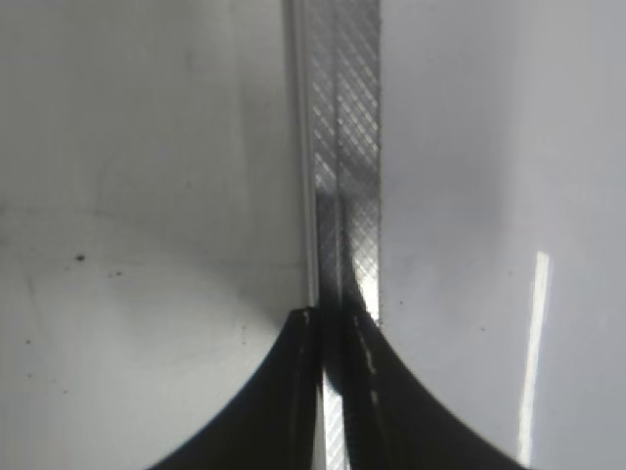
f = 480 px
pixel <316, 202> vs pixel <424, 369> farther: pixel <424, 369>
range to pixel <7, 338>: 11.5 centimetres
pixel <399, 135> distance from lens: 11.2 centimetres
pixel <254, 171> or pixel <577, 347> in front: pixel <254, 171>
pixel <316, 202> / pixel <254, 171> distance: 1.7 centimetres
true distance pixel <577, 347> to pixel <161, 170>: 12.4 centimetres
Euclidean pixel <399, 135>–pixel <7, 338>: 10.4 centimetres
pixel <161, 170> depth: 10.9 centimetres
